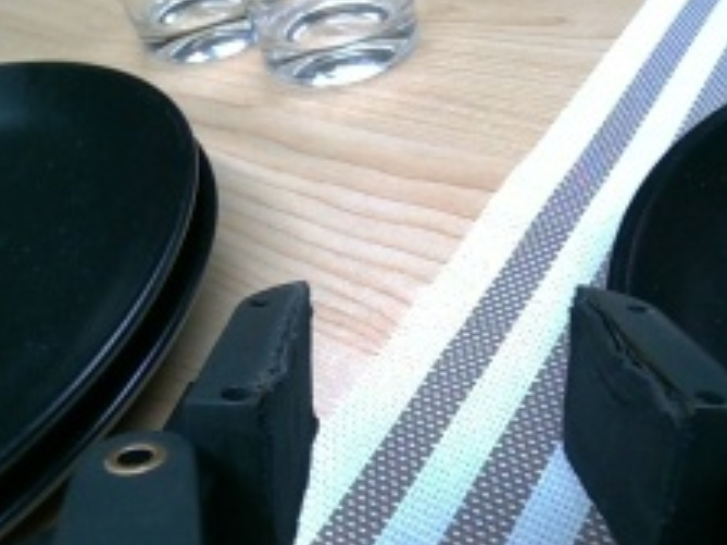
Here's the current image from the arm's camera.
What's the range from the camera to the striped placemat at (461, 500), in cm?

roughly 14 centimeters

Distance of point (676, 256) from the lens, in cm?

roughly 15 centimeters

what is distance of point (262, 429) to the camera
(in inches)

roughly 3 inches

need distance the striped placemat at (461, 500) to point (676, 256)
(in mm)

roughly 69 millimeters

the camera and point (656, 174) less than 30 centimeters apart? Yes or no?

yes

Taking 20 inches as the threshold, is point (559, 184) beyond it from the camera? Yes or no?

no

